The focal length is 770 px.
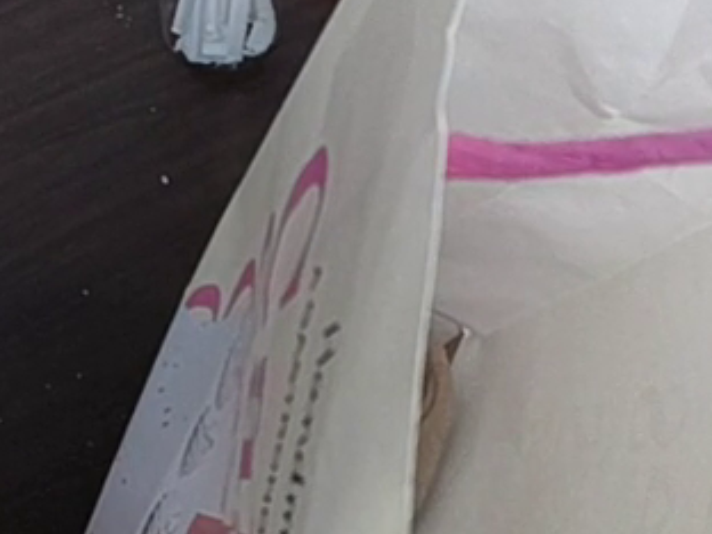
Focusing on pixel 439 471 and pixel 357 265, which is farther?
pixel 439 471

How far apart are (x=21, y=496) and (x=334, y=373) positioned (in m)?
0.288

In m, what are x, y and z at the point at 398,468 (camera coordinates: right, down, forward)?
(0.004, 0.018, 0.066)

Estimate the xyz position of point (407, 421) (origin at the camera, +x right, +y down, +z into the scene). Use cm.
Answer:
(0.5, 1.4, 6.7)

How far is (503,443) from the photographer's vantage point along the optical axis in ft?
0.867

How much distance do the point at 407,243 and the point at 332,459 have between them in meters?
0.021

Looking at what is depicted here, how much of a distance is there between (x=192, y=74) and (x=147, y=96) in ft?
0.107

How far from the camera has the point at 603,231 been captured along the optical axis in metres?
0.216

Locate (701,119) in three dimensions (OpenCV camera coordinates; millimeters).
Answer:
(71, -30, 145)

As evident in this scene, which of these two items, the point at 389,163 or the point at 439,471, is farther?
the point at 439,471

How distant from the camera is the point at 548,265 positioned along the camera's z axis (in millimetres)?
241

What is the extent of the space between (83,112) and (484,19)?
0.351 metres

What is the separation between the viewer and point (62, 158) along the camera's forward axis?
406 millimetres

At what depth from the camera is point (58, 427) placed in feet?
1.073

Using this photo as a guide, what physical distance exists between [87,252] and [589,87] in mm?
298

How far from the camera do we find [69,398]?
0.336 meters

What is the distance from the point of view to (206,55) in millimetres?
439

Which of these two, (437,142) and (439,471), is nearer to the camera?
(437,142)

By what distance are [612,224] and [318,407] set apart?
156mm

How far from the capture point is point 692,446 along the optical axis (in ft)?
0.644

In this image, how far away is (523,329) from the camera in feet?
0.895
